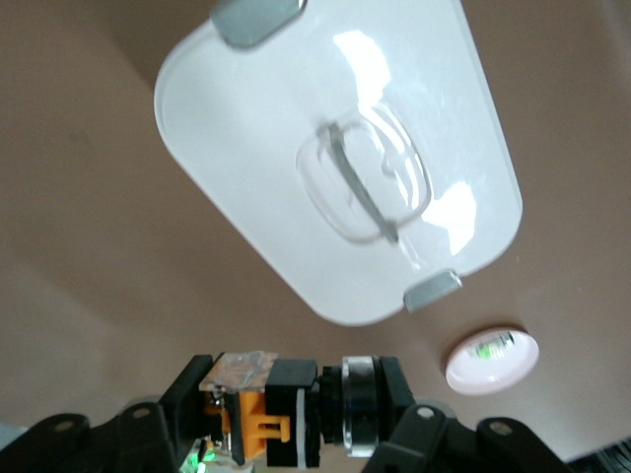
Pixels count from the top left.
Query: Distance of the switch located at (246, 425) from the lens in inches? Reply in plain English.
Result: Roughly 5.0 in.
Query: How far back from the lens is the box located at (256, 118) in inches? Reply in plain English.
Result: I'd say 11.3 in.
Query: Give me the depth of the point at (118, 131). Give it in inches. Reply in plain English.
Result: Roughly 16.7 in from the viewpoint.
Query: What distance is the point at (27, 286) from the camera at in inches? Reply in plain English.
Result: 20.6 in or so.
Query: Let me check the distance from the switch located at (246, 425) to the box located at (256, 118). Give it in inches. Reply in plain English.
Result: Best guess: 8.8 in.
